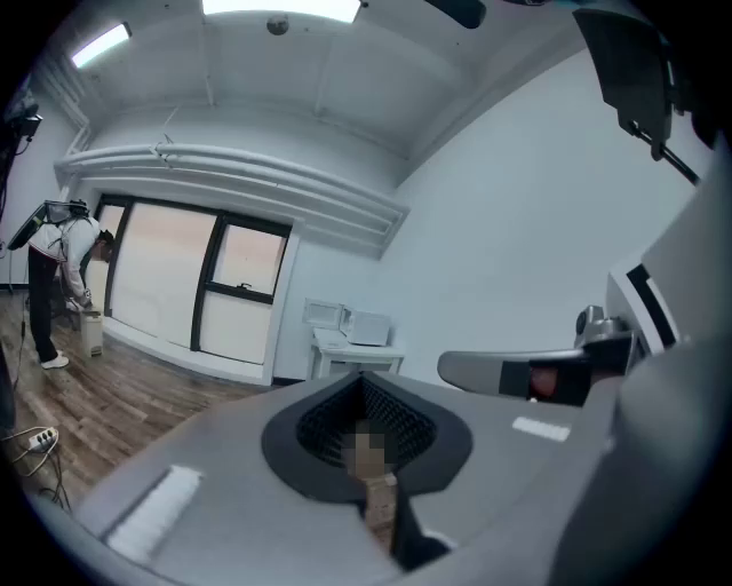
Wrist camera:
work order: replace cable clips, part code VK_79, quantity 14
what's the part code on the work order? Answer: the part code is VK_79.
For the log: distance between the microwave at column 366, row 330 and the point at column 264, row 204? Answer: My estimate is 1.6 m.
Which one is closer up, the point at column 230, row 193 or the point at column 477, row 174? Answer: The point at column 477, row 174 is in front.
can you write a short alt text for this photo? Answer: a fisheye view from a grey gripper in a white-walled room, with a person bending over on the left.
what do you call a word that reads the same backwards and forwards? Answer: a palindrome
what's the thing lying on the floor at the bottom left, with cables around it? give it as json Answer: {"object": "power strip"}
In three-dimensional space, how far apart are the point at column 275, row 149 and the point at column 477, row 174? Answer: roughly 1.9 m
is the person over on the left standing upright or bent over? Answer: they're bent over, leaning forward at the waist.
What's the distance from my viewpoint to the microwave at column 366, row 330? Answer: Maybe 1.2 m.
